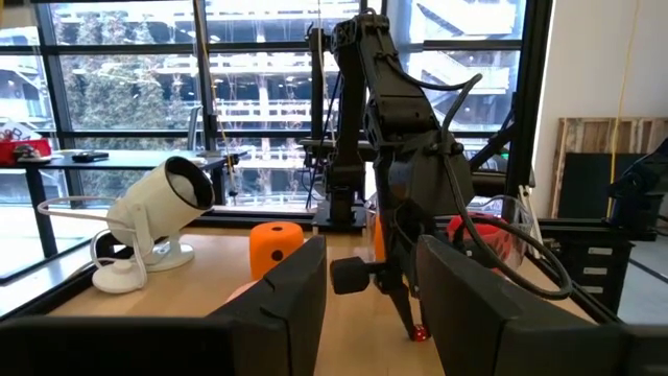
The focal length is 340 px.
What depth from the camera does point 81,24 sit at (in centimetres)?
307.5

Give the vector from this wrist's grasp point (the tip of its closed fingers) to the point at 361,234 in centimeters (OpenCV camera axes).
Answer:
(4.4, 7.3, 62.7)

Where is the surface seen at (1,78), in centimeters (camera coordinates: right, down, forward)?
(-318.5, -107.5, 318.2)

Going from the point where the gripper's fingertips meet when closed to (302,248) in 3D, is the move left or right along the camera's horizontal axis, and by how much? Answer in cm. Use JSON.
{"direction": "left", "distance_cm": 2.0}

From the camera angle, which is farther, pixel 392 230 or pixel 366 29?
pixel 366 29

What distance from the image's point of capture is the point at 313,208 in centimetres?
86.9

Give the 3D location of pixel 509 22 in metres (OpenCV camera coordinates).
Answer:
(1.516, -1.487, 2.929)

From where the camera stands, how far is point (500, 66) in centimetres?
304.5

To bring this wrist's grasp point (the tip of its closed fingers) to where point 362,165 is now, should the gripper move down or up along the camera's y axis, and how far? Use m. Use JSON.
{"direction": "up", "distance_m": 0.075}

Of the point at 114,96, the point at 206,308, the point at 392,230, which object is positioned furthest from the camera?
the point at 114,96

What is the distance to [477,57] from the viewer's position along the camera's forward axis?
3058 mm

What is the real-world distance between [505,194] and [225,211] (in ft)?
2.073

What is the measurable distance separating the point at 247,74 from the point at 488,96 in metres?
2.232

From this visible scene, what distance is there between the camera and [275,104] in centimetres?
311.2

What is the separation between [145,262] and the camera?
55.8cm

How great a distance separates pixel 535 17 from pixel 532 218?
14.41 inches

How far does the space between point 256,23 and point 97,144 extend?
1953 mm

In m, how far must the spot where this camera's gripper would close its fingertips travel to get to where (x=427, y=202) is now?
0.213

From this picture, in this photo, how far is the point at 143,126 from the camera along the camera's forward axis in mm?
3219

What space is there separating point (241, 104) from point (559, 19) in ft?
8.910

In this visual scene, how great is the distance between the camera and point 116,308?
1.493 ft

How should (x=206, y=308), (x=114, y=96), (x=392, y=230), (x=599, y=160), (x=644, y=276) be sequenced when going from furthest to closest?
(x=114, y=96), (x=599, y=160), (x=644, y=276), (x=206, y=308), (x=392, y=230)

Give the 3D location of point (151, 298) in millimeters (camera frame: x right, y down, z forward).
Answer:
(-266, 152, 481)

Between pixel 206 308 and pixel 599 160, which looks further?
pixel 599 160

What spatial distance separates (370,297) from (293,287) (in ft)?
1.458

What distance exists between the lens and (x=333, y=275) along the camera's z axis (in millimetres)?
378
